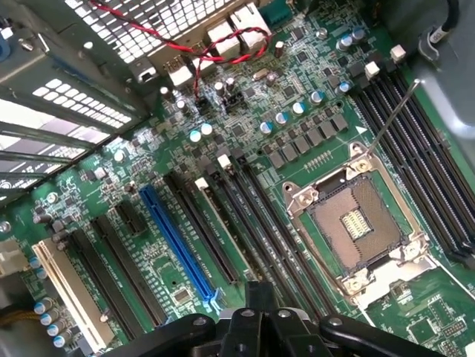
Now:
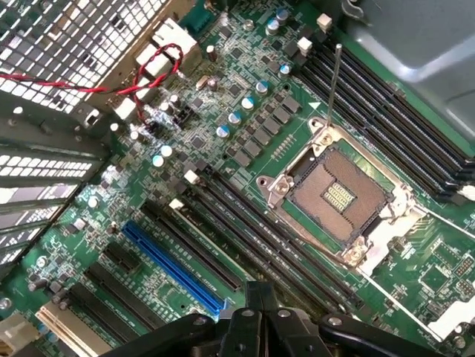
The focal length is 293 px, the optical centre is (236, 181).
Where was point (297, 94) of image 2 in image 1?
[348, 114]
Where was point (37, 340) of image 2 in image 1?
[24, 271]
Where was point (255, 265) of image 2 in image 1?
[257, 265]
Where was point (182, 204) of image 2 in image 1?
[206, 185]
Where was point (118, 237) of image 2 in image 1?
[132, 197]
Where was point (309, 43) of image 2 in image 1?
[377, 69]
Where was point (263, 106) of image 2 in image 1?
[311, 116]
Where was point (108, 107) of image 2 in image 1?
[163, 69]
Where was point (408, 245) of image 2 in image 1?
[407, 291]
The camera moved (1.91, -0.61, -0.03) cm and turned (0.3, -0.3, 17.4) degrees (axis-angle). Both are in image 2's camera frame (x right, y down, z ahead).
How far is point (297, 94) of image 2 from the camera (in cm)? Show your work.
Match in image 1: (348, 114)
Lens distortion: small
Corrected for the turn = (348, 114) rotated by (-0.3, 0.3, -17.4) degrees = (325, 85)
Shift in x = 325 − 297 = 28 px
Pixels from centre = 325 − 236 = 89 px
Depth = (focal length × move right − pixels from centre × move ahead) / shift = (293 × 1.91 − 89 × (-0.03)) / 28 = (559.63 − (-2.67)) / 28 = 562.3 / 28 = 20.1 cm
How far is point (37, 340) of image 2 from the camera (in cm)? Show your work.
Match in image 1: (24, 271)
Lens distortion: small
Corrected for the turn = (24, 271) rotated by (-0.3, 0.3, -17.4) degrees = (63, 331)
Shift in x = 63 − 37 = 26 px
Pixels from centre = 63 − 236 = -173 px
Depth = (focal length × move right − pixels from centre × move ahead) / shift = (293 × 1.91 − (-173) × (-0.03)) / 26 = (559.63 − 5.19) / 26 = 554.44 / 26 = 21.3 cm
